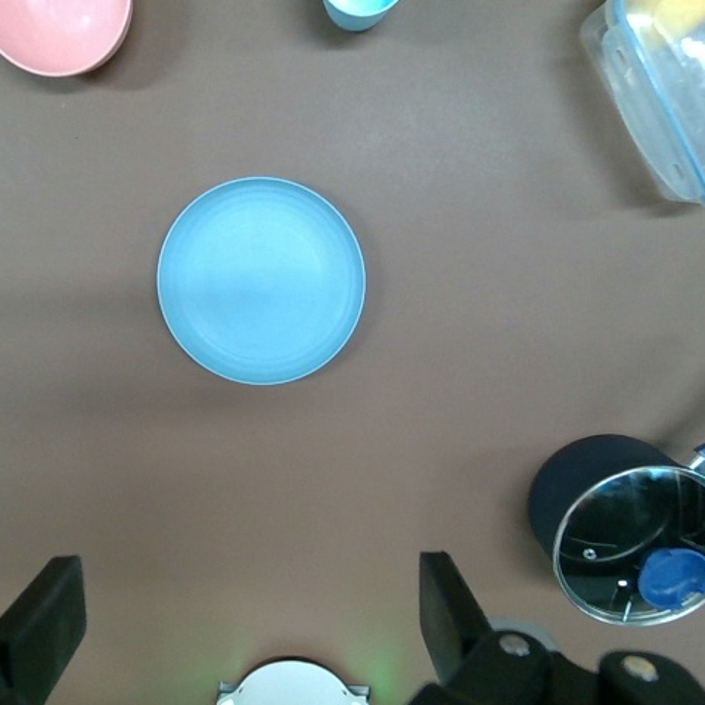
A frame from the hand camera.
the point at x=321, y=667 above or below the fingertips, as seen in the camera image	below
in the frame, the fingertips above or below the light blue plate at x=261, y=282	below
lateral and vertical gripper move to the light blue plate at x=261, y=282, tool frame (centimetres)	left: 1.5, up: 8.3
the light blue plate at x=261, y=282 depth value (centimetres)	56.7
